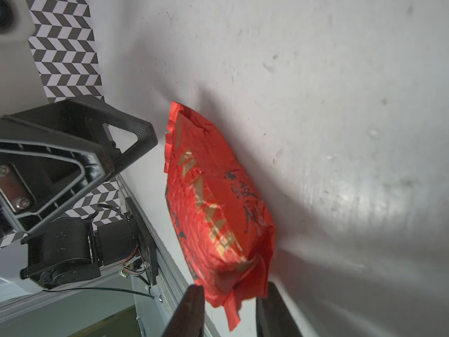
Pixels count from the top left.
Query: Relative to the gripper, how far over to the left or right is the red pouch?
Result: right by 0.2cm
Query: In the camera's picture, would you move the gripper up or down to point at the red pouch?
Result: up
